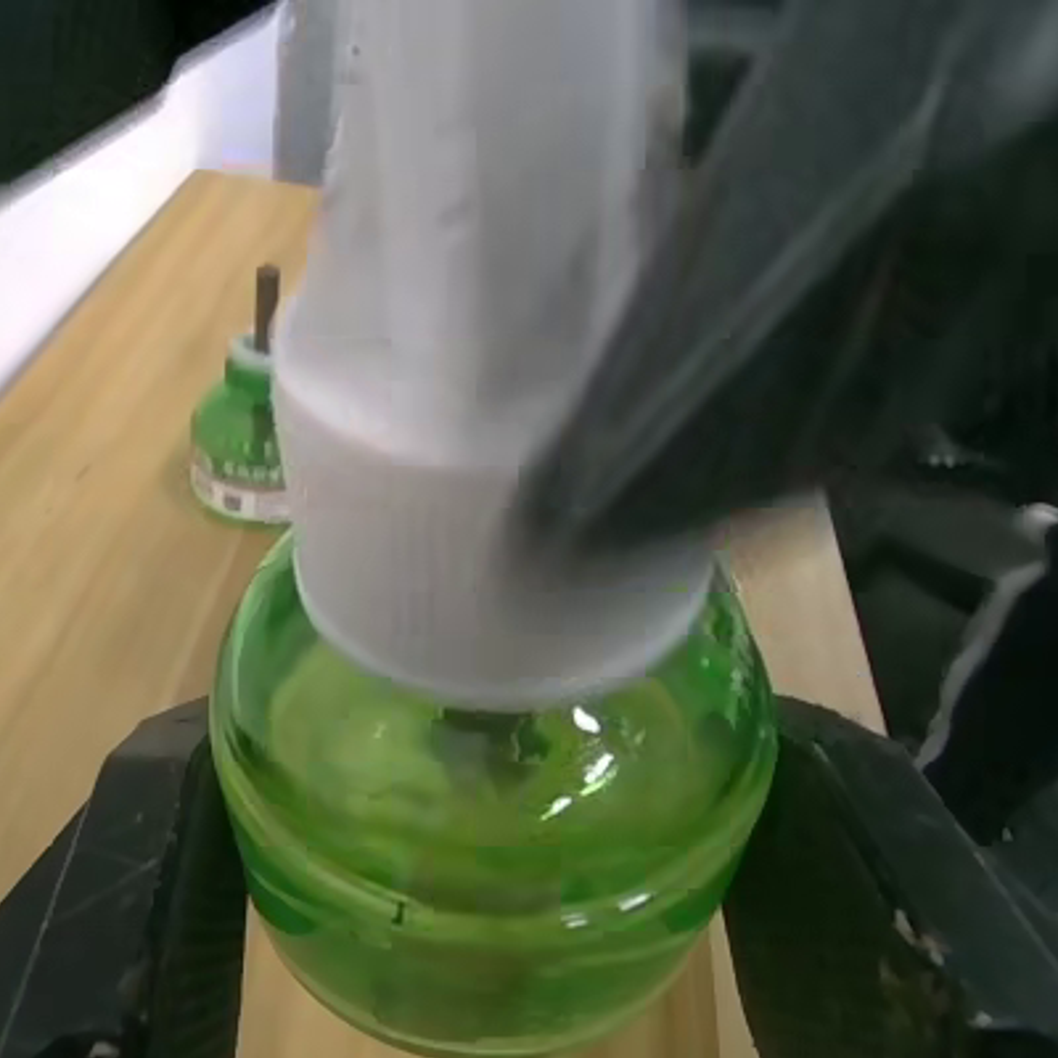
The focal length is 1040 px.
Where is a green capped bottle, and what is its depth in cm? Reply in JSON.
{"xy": [493, 794], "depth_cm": 6.6}
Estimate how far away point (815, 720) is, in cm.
7.7
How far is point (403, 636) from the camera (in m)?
0.059
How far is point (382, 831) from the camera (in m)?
0.068
